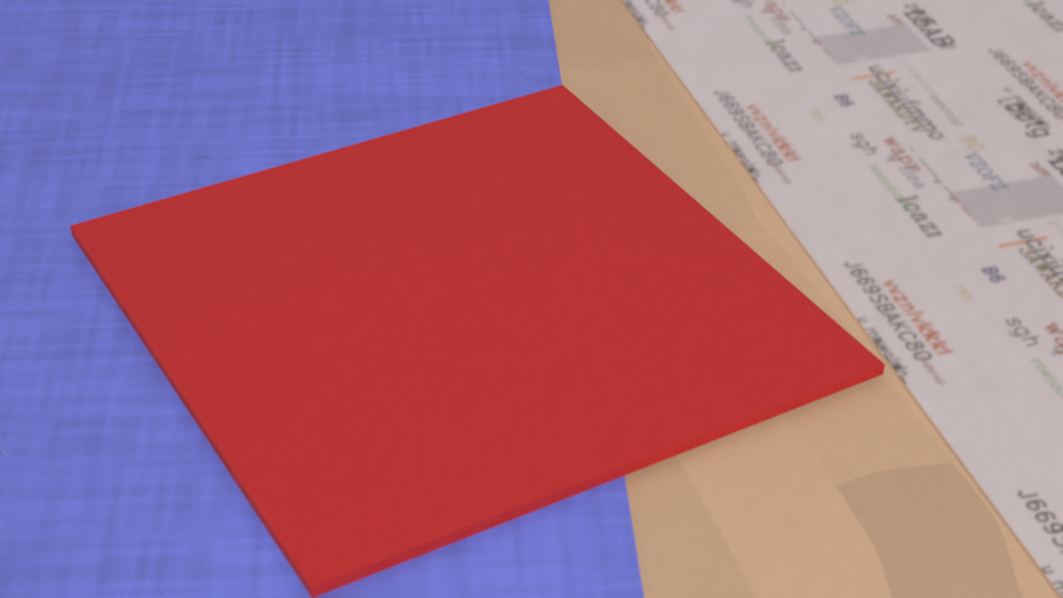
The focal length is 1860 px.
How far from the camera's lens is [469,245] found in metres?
0.330

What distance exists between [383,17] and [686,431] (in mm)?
148

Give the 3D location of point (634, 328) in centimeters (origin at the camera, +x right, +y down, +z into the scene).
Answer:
(1.7, 0.5, 31.1)

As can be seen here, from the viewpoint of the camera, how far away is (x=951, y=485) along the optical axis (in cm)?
28.5

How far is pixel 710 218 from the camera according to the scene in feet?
1.106

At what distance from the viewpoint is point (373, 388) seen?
0.977 feet

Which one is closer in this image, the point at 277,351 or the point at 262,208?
the point at 277,351

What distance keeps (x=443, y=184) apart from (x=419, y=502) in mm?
86

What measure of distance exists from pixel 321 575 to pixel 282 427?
0.109 ft

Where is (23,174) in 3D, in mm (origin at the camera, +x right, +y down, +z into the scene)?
(-96, -23, 350)

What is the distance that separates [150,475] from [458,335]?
56 mm

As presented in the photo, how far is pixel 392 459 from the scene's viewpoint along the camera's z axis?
11.19 inches

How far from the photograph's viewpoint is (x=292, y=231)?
332 millimetres

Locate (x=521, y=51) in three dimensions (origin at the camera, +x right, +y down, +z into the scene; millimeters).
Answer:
(-2, -52, 390)

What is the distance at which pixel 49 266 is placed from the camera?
0.327 m

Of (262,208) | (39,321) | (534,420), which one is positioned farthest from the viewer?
(262,208)

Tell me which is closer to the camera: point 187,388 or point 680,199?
point 187,388

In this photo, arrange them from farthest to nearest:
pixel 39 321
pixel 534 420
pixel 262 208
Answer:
pixel 262 208 → pixel 39 321 → pixel 534 420

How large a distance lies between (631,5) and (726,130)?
0.842 feet

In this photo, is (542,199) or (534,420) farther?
(542,199)

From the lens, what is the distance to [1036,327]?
150.1cm

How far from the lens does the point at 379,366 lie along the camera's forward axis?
302 mm

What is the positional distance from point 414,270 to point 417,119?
0.054 meters
